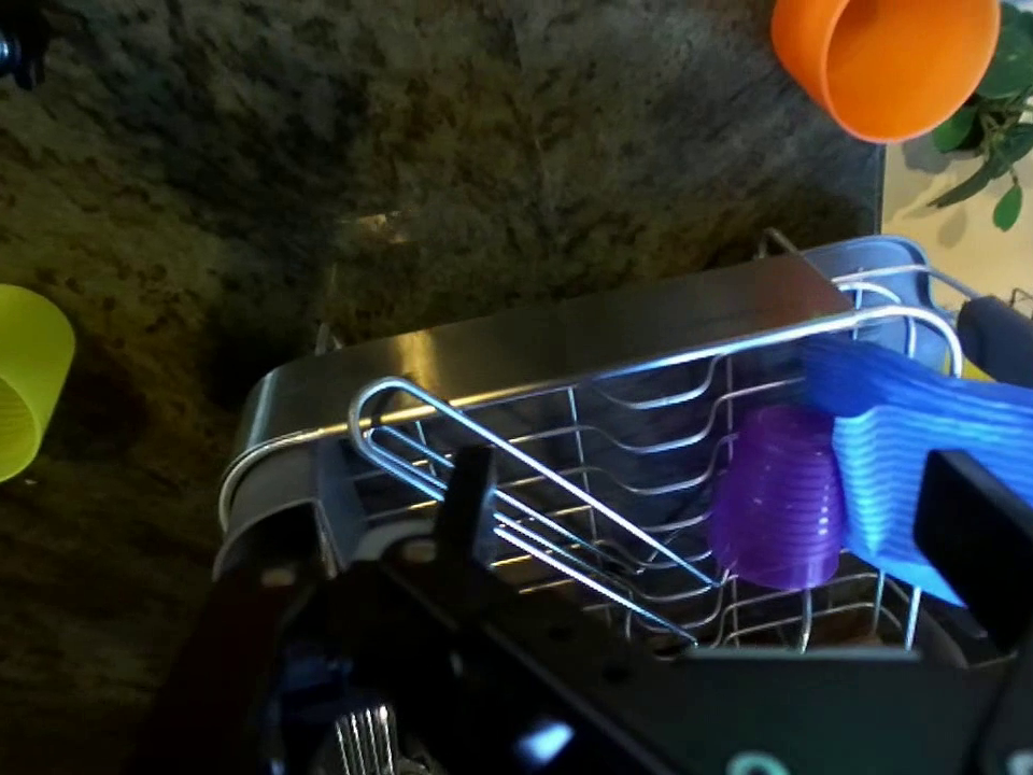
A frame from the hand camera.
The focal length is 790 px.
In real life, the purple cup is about 0.10m long.
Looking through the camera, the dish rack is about 0.37m away.
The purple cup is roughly 0.07m across.
